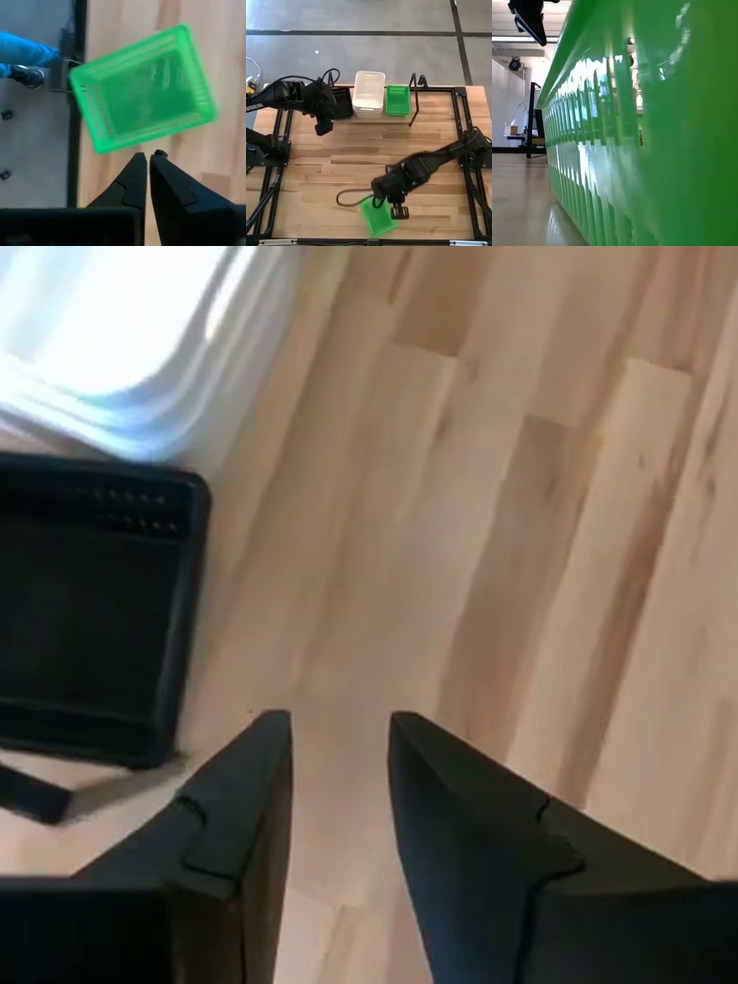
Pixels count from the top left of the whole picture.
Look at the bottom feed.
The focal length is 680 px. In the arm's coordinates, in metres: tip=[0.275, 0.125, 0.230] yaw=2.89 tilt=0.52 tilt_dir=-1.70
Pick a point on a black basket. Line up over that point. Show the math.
Black basket: at (4, 603)
Where the gripper would land: (347, 745)
Error right in the image ≈ -0.168 m
Error up in the image ≈ 0.069 m
Image right, in the arm's axes = (cos(yaw), sin(yaw)) = (cos(2.89), sin(2.89)) = (-0.969, 0.249)
Image up, in the arm's axes = (-sin(yaw), cos(yaw)) = (-0.249, -0.969)
Move = error right × image right + error up × image up = -0.168 × (-0.969, 0.249) + 0.069 × (-0.249, -0.969) = (0.146, -0.109) m
New position = tip + move = (0.275, 0.125) + (0.146, -0.109) = (0.421, 0.016) m
Distance to move = √(0.146² + (-0.109)²) = 0.182 m
Lined up already (within 0.02 m)? 0.182 ≥ 0.02, so no
